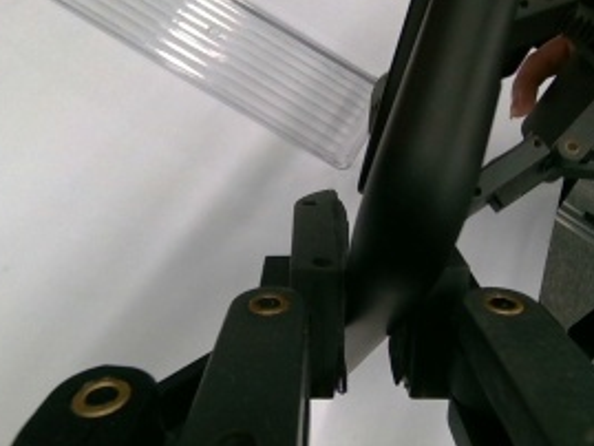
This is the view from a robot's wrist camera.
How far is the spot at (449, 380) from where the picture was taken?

8.4 centimeters

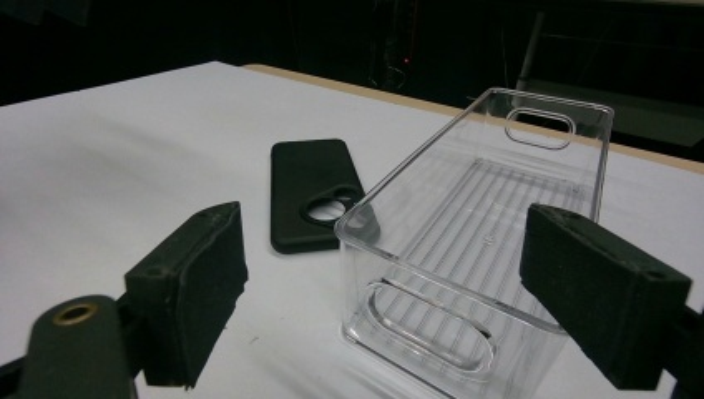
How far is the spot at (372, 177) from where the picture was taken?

34.2 centimeters

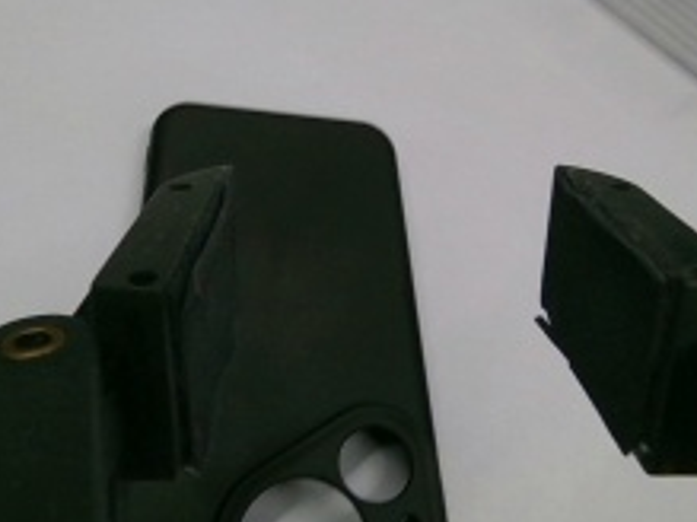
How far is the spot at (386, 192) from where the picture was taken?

21.5 centimeters

